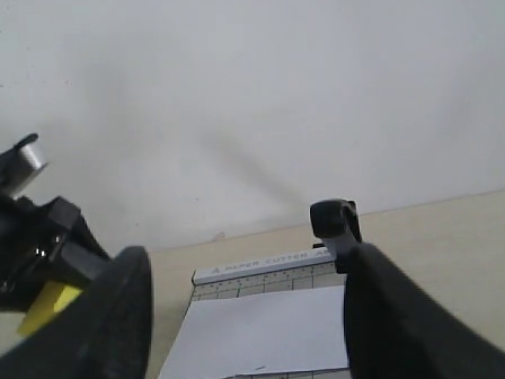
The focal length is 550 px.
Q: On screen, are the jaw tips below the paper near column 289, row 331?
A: no
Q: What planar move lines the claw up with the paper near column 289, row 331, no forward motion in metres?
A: right 0.038 meters; down 0.268 meters
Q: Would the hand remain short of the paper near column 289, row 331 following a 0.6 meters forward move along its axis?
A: no
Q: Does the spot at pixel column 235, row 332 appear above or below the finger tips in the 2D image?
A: below
